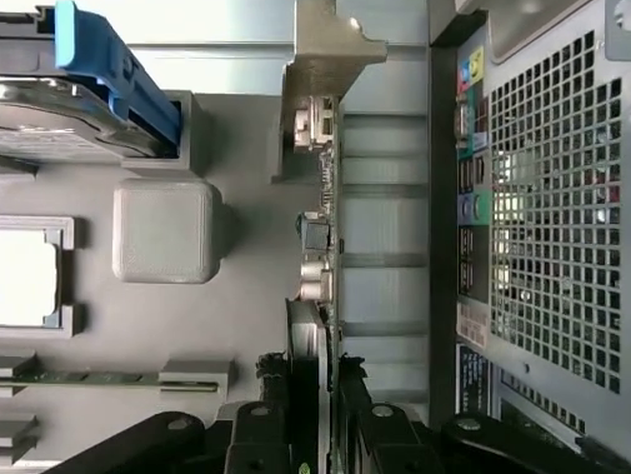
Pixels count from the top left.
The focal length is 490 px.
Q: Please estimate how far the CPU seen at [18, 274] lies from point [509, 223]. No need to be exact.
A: 0.24 metres.
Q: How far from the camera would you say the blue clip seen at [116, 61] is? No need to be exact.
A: 0.13 metres.
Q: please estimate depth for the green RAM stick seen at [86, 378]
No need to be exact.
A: 0.25 metres.
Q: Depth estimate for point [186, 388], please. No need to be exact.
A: 0.25 metres.
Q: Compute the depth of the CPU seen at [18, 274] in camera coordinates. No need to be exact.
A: 0.25 metres.
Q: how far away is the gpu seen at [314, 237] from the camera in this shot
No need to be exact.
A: 0.15 metres.
